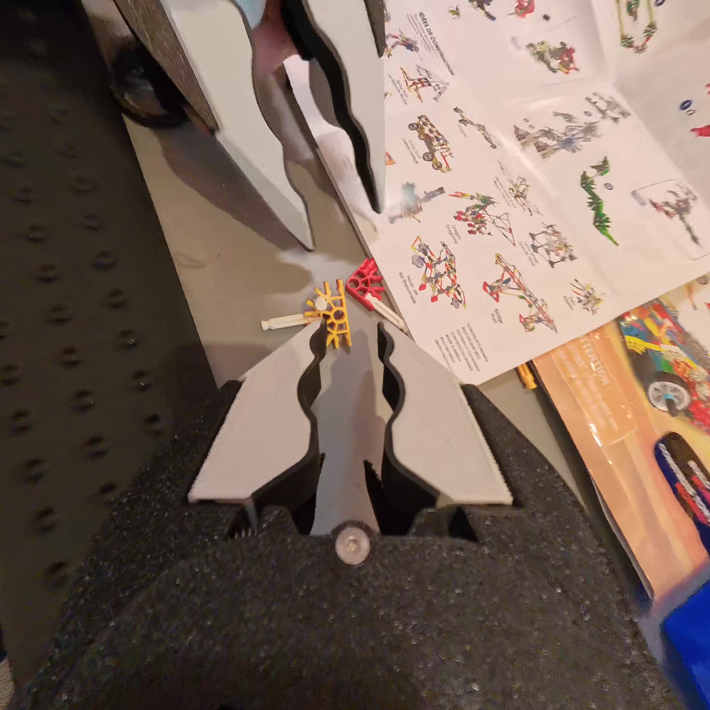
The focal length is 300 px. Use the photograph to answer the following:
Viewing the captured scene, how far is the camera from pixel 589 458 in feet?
0.569

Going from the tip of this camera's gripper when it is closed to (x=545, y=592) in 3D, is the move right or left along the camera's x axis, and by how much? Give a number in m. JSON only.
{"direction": "right", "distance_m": 0.029}

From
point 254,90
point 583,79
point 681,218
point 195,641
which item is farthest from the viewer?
point 583,79

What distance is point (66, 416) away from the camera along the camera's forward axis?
0.131 m

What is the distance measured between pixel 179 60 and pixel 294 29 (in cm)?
6.5

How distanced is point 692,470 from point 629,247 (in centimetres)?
14.9

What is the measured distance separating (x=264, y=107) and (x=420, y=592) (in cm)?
27.1

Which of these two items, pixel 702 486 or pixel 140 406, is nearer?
pixel 140 406

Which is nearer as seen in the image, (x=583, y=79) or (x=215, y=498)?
(x=215, y=498)

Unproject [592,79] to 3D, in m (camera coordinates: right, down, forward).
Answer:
(0.212, -0.246, 0.266)

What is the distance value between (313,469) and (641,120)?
392 mm

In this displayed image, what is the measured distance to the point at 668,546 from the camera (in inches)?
6.51

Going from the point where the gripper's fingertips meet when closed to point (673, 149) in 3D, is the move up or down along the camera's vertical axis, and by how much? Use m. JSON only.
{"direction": "up", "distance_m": 0.157}

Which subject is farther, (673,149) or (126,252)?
(673,149)

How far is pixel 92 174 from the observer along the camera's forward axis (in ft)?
0.511

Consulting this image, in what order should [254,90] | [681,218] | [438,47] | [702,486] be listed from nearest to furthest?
[254,90]
[702,486]
[681,218]
[438,47]

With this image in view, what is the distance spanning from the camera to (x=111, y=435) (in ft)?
0.434

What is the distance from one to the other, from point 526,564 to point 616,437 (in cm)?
17.4

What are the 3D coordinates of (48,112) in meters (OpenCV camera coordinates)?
(-0.163, -0.129, 0.158)

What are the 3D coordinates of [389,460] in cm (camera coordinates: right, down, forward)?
(0.9, 2.6, 7.3)

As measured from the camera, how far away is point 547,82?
0.254 metres

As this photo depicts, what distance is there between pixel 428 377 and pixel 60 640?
93mm

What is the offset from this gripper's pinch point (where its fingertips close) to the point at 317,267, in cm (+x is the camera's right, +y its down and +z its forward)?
(-2.4, -4.0, 3.4)

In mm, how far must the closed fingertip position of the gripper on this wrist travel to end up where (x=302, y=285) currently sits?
52

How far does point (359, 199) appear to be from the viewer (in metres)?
0.195

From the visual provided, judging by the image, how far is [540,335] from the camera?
18.4 centimetres

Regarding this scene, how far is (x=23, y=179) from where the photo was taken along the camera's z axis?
148 millimetres
